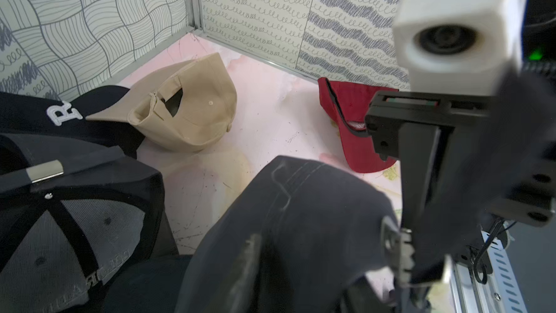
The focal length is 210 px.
Tell me which way, left or right, the TCP should go for the beige cap at pixel (188, 105).
=> left
How far into the scene is the beige cap at pixel (188, 105), counting from the camera?
=> 40 cm
